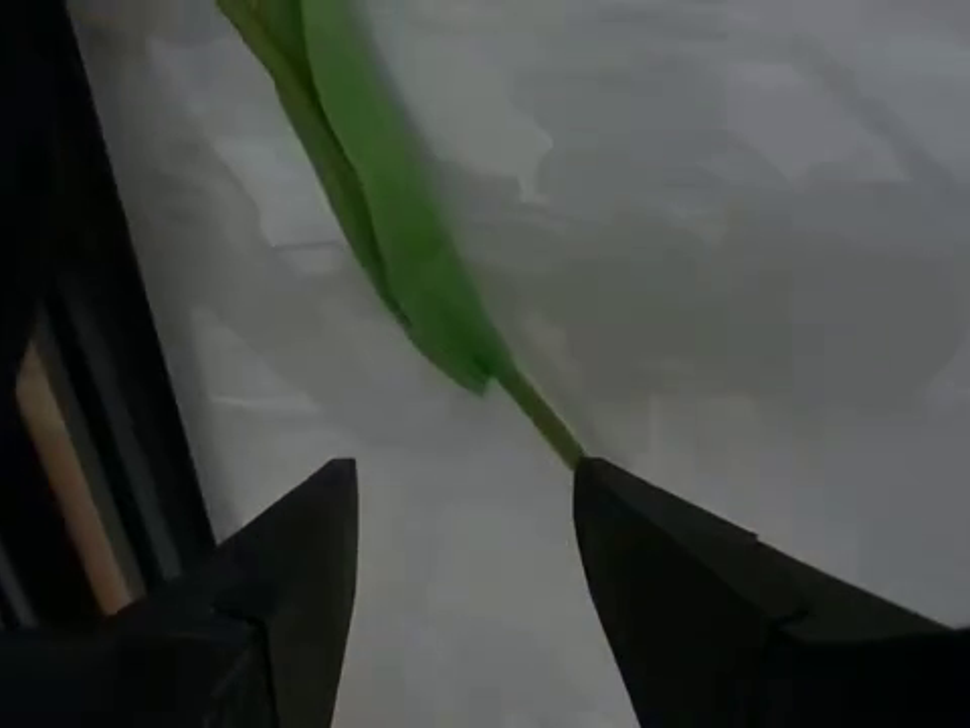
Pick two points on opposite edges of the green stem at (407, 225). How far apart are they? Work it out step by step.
Real span ≈ 1.8 cm
Opposite edges: (354, 255), (439, 208)
Apparent span = √((439 − 354)² + (255 − 208)²) = 97 px
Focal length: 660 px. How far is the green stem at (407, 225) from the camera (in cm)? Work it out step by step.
Distance = focal length × real span / apparent span = 660 × 1.8 / 97 = 12.2 cm
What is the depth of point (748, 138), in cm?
10.8
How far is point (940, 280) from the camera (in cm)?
11.0
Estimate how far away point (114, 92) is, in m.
0.128
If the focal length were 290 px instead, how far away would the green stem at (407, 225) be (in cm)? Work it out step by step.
Distance = focal length × real span / apparent span = 290 × 1.8 / 97 = 5.4 cm
